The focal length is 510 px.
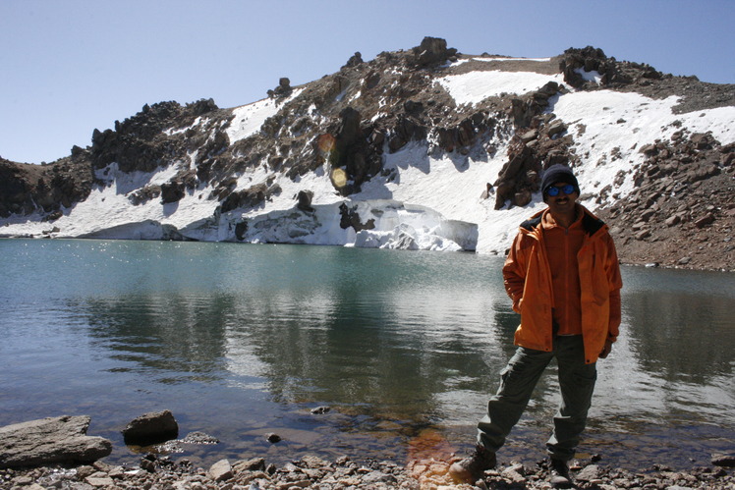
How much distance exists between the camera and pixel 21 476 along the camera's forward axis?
496cm

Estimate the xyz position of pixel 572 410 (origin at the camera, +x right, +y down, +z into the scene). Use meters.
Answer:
(1.97, 1.60, 4.88)

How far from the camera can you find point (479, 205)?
58.6 m

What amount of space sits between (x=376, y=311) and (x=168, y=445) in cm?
1121

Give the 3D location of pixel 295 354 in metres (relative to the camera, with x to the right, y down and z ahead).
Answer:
(-1.51, 2.31, 10.62)

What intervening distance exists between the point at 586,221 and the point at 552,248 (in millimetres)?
391

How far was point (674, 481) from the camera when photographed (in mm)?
4949

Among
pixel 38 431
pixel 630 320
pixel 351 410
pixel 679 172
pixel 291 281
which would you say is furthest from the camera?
pixel 679 172

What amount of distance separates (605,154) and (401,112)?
35651 millimetres

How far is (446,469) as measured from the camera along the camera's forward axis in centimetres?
507

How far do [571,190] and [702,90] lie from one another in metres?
63.9

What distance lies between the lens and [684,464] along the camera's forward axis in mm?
5477

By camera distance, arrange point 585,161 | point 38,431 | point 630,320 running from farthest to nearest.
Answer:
point 585,161, point 630,320, point 38,431

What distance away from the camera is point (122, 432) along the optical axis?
633 centimetres

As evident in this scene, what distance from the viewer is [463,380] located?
8.88 m

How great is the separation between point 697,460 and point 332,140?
74800mm

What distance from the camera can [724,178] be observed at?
39844 mm

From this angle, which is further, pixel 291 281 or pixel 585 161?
pixel 585 161

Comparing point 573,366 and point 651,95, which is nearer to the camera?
point 573,366

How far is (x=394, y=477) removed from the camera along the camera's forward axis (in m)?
4.95

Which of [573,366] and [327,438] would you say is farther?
[327,438]

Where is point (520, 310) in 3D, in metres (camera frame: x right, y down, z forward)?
(1.47, 0.63, 4.86)

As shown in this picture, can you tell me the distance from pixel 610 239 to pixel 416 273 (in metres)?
26.4
